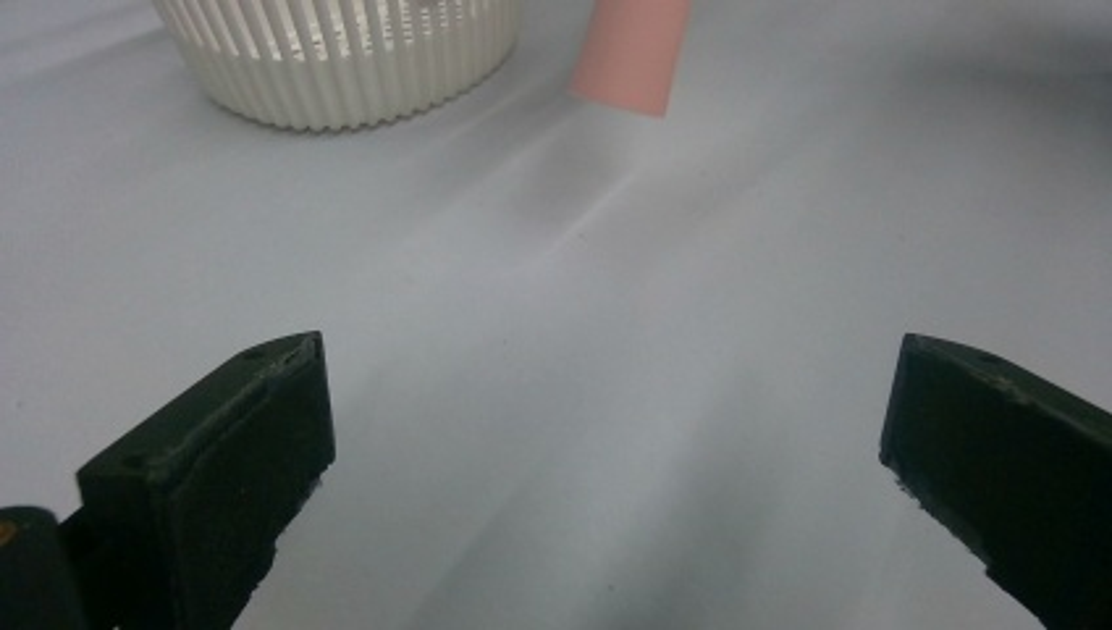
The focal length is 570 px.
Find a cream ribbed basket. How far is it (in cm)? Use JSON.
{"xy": [310, 64], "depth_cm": 20.1}
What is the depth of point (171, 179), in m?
0.208
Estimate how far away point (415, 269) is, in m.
0.187
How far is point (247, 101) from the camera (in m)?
0.216
